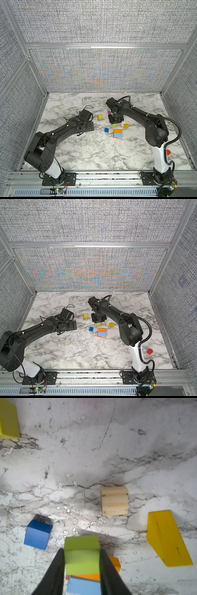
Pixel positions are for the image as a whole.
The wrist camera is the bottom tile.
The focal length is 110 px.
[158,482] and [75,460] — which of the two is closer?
[75,460]

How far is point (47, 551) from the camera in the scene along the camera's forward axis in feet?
0.53

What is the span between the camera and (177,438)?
0.13 m

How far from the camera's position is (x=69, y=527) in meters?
0.15

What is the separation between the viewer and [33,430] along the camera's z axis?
4.26 inches

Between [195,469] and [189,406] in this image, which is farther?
[195,469]

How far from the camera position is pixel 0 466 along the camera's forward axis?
11.5 centimetres

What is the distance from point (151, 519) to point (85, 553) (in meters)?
0.10

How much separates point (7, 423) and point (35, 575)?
0.21 meters

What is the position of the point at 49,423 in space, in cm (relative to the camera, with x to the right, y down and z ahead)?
(-5.3, -7.3, 10.9)

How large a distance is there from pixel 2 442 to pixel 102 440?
0.368 feet

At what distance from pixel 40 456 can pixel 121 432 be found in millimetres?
93

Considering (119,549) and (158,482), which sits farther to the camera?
(119,549)

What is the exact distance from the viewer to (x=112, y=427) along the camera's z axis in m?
0.12

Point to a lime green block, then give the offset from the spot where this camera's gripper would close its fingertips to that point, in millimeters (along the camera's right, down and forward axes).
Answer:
[81,561], offset (0, 4, -2)

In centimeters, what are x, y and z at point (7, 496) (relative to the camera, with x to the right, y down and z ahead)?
(-11.8, 0.0, 12.7)

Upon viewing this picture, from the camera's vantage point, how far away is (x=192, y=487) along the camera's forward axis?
153 mm

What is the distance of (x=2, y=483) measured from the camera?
121 mm
